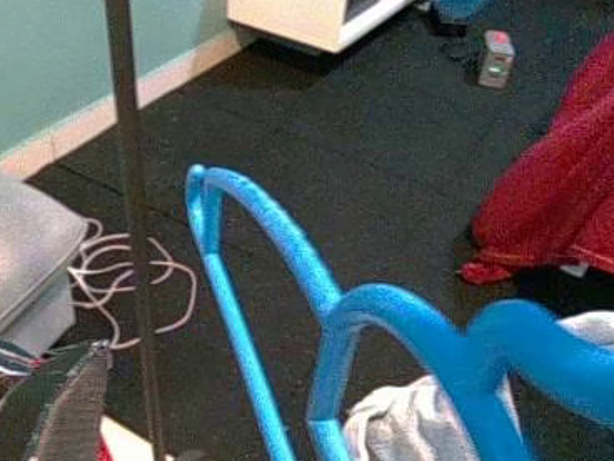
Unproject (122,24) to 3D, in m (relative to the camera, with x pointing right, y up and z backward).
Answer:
(-0.149, 0.165, -0.536)

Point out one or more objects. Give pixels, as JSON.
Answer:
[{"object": "blue wire", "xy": [481, 405]}]

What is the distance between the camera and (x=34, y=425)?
0.075 m

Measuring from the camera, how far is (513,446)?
0.077m

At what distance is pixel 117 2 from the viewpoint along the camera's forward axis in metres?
0.523

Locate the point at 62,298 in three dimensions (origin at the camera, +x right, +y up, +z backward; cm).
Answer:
(-33.9, -9.3, -89.7)

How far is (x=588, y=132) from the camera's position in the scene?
1.195 meters

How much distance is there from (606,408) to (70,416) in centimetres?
6.2

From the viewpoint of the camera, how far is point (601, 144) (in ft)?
3.851

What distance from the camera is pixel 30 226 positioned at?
2.785 feet

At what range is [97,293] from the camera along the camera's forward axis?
1181mm

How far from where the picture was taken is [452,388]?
86 millimetres
